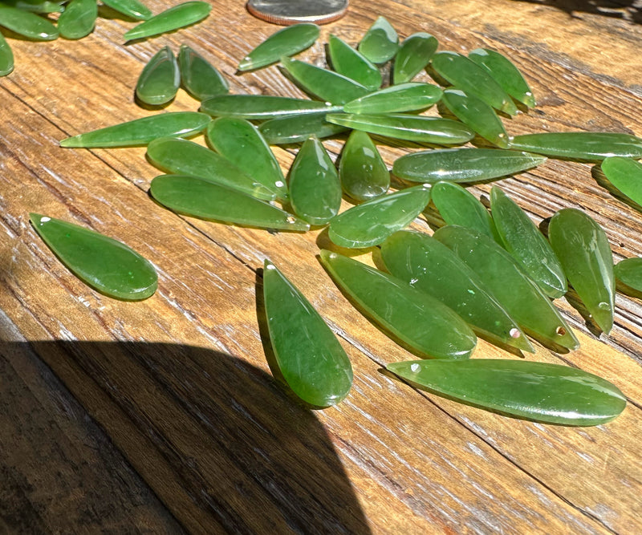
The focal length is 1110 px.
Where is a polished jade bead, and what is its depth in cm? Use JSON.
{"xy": [518, 387], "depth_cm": 13.0}
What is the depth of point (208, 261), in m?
0.151
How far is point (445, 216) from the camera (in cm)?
15.7
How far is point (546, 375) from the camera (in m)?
0.132
